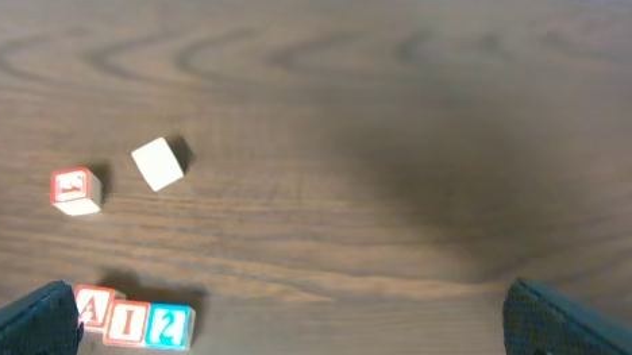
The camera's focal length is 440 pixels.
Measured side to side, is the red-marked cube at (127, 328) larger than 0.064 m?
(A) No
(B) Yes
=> A
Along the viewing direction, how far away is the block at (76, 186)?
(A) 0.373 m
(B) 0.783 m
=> A
